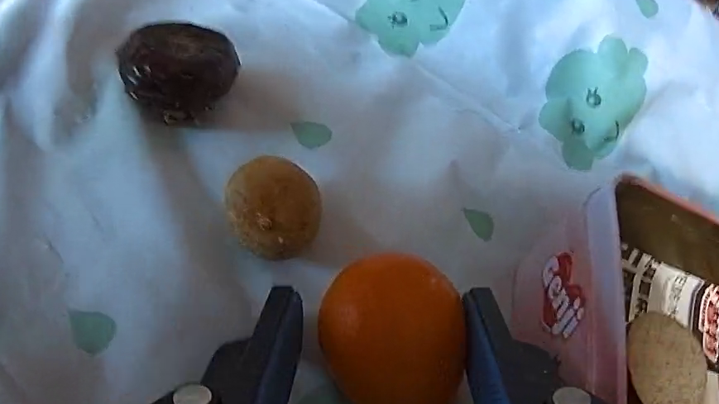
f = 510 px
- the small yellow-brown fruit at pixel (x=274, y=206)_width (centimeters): 2.5
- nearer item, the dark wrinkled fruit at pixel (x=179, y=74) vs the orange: orange
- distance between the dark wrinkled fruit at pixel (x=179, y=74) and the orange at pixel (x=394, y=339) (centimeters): 9.5
